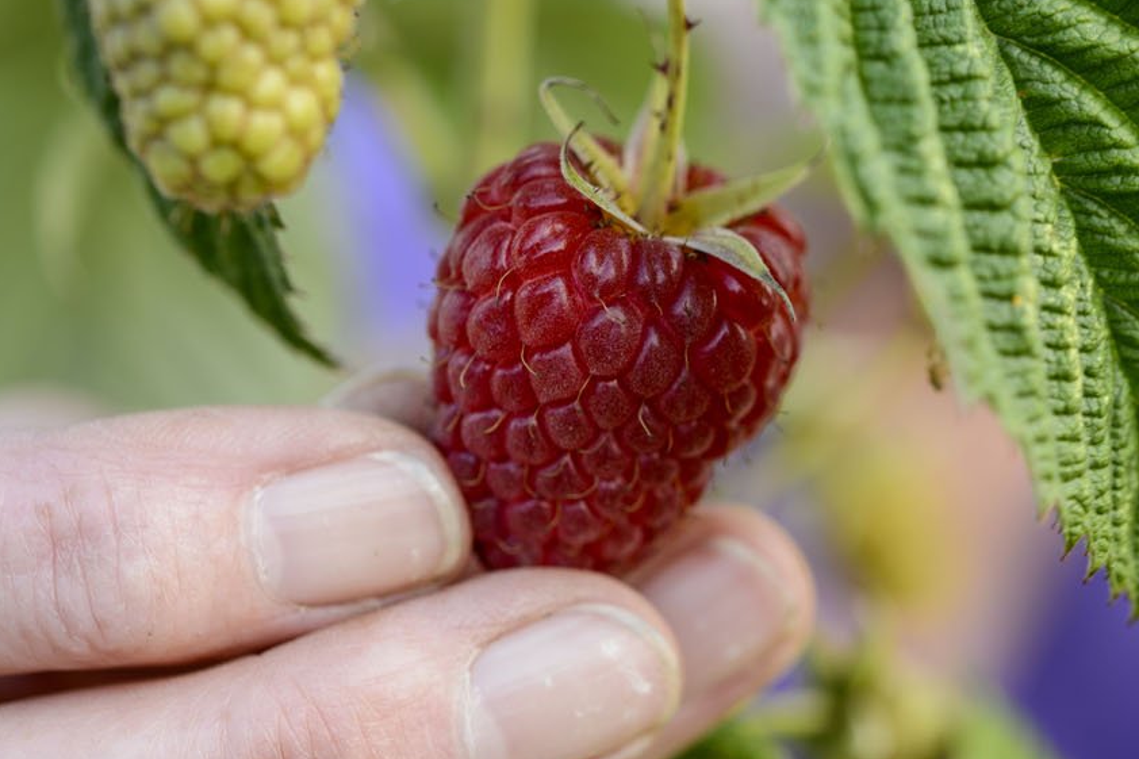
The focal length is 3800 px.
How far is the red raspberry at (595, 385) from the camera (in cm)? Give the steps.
Edge pixels: (557, 144), (557, 569)
Real span ≈ 2.4 cm
Span in the image = 569 - 144 = 425 px
Distance from the camera = focal length × real span / span in the image = 3800 × 2.4 / 425 = 21.5 cm
